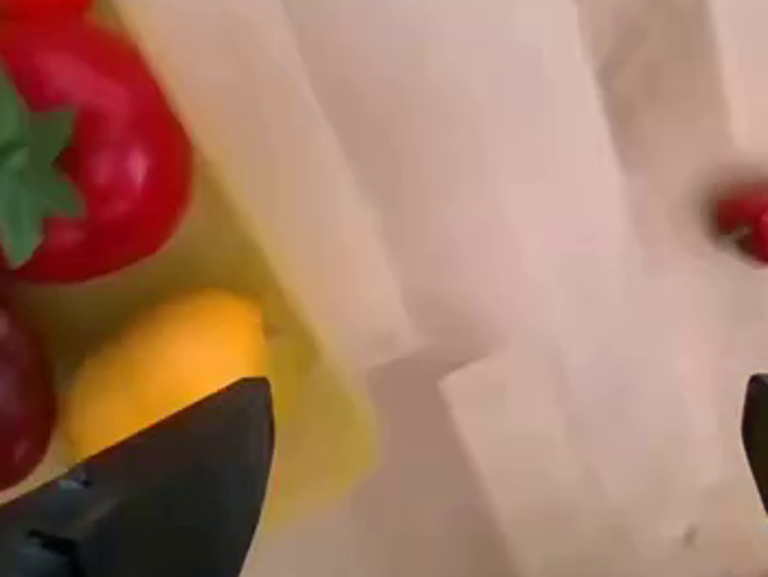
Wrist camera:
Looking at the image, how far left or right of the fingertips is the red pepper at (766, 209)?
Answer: right: 11.2 cm
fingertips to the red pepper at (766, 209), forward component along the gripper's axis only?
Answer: roughly 16.3 cm
